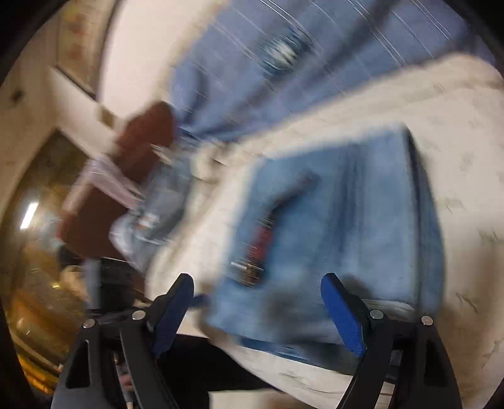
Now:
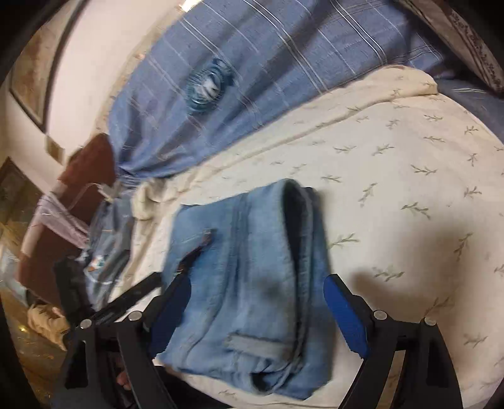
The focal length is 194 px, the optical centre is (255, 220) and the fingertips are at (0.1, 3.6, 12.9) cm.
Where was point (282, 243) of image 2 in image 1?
[408, 189]
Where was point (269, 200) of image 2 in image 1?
[393, 144]
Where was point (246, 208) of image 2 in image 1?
[360, 154]
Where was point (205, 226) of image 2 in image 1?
[304, 173]
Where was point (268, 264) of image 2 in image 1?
[389, 212]
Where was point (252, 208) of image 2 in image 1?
[370, 153]
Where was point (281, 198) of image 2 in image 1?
[407, 143]
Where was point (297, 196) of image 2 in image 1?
[413, 149]
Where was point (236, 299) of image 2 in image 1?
[343, 253]
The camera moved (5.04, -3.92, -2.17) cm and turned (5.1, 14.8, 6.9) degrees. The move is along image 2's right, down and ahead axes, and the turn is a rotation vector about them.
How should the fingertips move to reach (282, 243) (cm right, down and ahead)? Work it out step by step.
Match in image 1: (408, 189)
Lens distortion: too large to triangulate
Depth ≈ 14.4 cm
Right of the camera = (x - centre x) · depth / focal length = (282 - 255) · 14.4 / 194 = 2.0 cm
Down from the camera = (y - centre y) · depth / focal length = (243 - 220) · 14.4 / 194 = 1.7 cm
Offset = (right, down, depth) - fingertips = (2.0, 1.7, 14.4) - (0.1, 3.6, 12.9) = (1.9, -1.9, 1.5) cm
Between the fingers? no
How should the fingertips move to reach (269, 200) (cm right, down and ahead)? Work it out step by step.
Match in image 1: (393, 144)
Lens distortion: too large to triangulate
Depth ≈ 15.8 cm
Right of the camera = (x - centre x) · depth / focal length = (269 - 255) · 15.8 / 194 = 1.1 cm
Down from the camera = (y - centre y) · depth / focal length = (200 - 220) · 15.8 / 194 = -1.6 cm
Offset = (right, down, depth) - fingertips = (1.1, -1.6, 15.8) - (0.1, 3.6, 12.9) = (1.0, -5.2, 2.9) cm
Between the fingers? no
